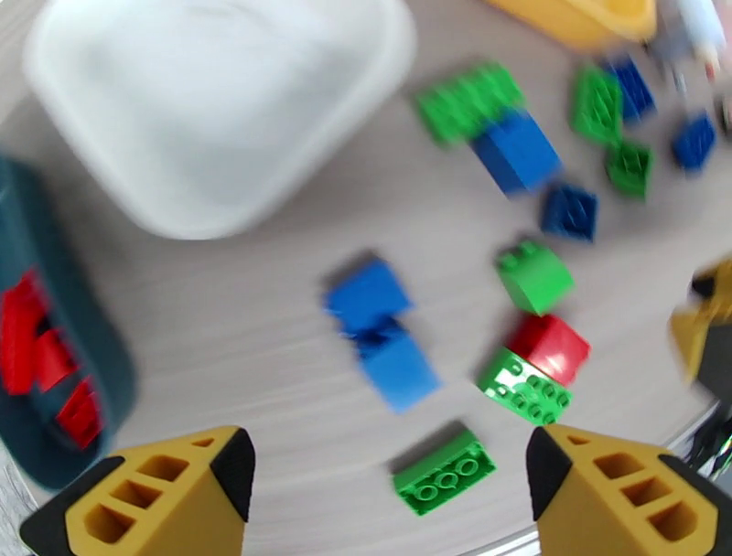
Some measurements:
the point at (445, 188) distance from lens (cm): 23
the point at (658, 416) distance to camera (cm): 27
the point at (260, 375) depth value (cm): 22
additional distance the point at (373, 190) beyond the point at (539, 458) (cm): 14
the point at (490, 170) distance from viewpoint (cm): 23
